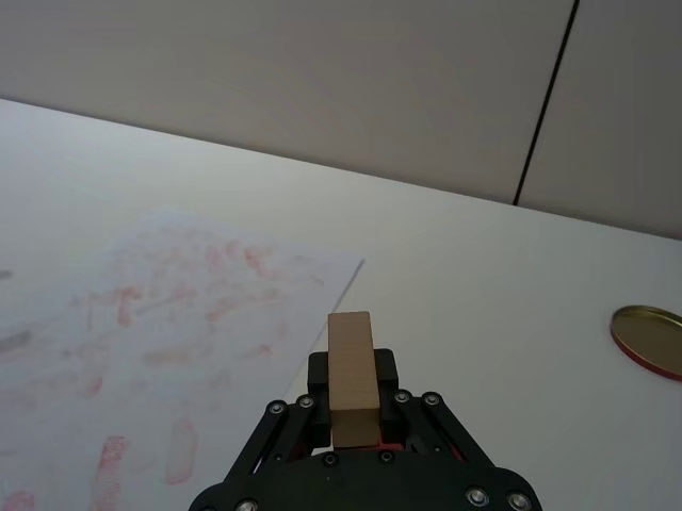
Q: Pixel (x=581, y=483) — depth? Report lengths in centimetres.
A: 21.0 centimetres.
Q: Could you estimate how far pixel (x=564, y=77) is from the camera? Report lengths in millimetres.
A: 359 millimetres.
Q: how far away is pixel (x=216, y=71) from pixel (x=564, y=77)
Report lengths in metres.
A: 0.360 metres.
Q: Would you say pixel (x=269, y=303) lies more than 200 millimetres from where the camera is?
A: Yep.
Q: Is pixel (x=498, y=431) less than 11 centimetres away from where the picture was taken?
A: Nope.
